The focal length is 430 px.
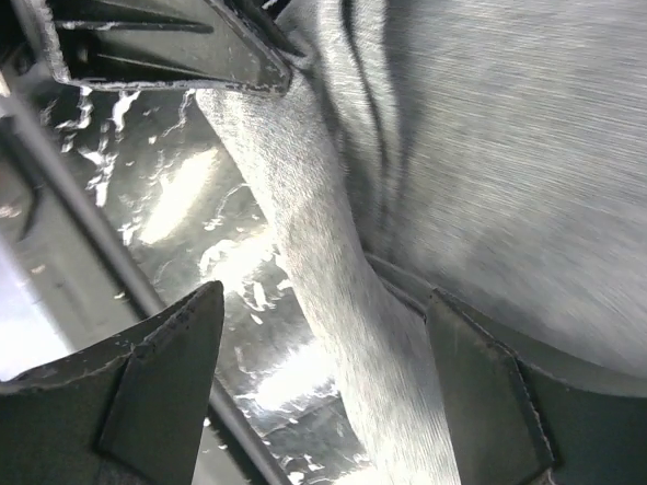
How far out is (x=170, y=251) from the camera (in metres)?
0.271

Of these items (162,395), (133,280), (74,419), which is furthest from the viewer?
(133,280)

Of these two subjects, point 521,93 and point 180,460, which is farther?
point 521,93

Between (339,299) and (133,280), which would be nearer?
(339,299)

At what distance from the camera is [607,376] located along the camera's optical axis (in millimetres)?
73

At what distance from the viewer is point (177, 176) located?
9.74 inches

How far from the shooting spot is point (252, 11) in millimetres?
158

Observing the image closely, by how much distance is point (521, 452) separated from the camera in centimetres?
7.6

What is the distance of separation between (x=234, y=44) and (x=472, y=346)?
0.125m

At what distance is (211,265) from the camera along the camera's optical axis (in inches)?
9.96

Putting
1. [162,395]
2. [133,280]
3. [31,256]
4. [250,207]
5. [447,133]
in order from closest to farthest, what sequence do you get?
[162,395] < [447,133] < [250,207] < [133,280] < [31,256]

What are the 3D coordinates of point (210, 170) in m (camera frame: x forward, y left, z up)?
(0.231, 0.061, 0.039)

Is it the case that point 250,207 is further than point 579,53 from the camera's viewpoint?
Yes

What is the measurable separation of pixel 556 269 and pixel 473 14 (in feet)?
0.307

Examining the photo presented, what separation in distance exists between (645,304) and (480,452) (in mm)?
88

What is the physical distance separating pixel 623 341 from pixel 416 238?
81 millimetres

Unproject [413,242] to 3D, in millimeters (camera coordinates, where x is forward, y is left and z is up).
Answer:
(180, -38, 0)

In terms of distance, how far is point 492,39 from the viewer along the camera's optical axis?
14.3cm

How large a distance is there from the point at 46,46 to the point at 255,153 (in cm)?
8.0

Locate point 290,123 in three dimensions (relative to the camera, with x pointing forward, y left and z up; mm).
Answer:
(174, 13, 49)

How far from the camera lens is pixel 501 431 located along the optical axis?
0.085m

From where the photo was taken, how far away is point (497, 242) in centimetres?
16.1

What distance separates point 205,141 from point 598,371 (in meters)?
0.204
